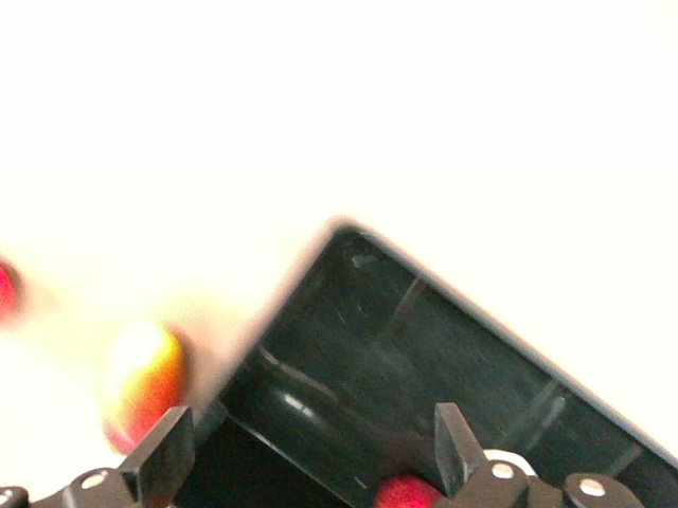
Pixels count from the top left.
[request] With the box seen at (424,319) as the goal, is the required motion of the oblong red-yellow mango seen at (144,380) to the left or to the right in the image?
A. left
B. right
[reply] B
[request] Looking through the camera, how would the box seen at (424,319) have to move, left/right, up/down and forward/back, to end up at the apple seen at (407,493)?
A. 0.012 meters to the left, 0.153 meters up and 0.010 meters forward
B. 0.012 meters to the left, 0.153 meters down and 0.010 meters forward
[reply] B
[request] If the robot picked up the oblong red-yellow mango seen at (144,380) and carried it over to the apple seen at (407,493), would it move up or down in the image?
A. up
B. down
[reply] B
